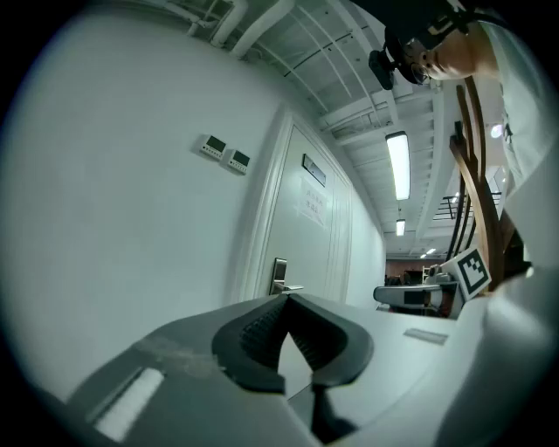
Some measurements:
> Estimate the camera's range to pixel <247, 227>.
approx. 0.503 m
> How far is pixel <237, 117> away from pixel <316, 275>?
approx. 0.998 m
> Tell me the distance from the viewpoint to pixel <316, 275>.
approx. 0.838 m
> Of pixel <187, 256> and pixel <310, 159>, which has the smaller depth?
pixel <187, 256>
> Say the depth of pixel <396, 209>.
approx. 2.054 m
